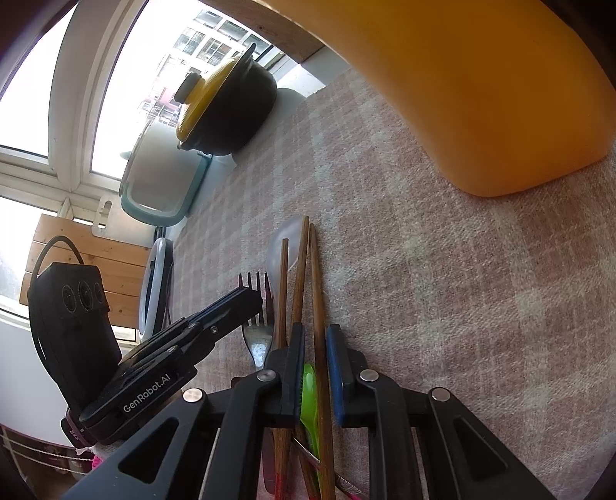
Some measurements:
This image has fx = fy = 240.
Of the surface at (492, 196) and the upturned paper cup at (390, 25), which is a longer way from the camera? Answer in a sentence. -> I can't see the upturned paper cup here.
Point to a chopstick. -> (318, 307)
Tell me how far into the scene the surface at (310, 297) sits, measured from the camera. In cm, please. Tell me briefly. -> 14.2 cm or so.
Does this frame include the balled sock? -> No
